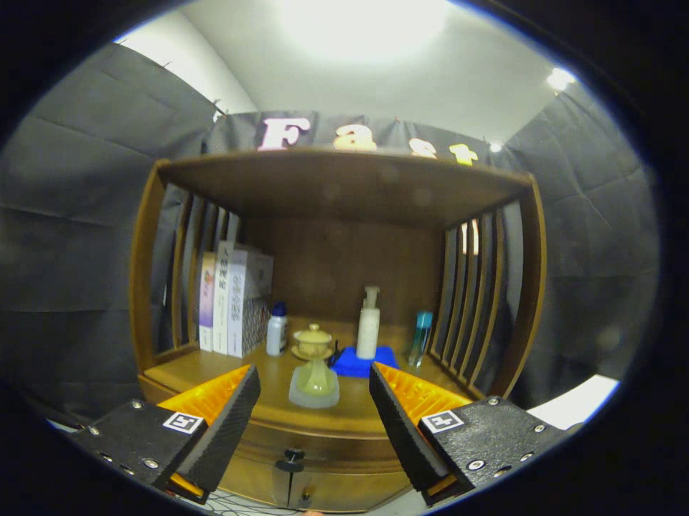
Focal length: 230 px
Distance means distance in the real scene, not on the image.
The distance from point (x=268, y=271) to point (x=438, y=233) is 43.6 centimetres.
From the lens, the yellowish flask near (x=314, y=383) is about 28.2 centimetres away.
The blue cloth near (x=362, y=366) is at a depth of 40.7 centimetres.
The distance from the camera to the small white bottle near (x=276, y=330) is 43.6 centimetres.
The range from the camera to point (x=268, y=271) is 53.4 centimetres.
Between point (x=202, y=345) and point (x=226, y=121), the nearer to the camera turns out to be point (x=202, y=345).
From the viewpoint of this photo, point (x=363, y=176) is 30.1 centimetres away.
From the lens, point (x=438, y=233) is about 56.7 centimetres away.
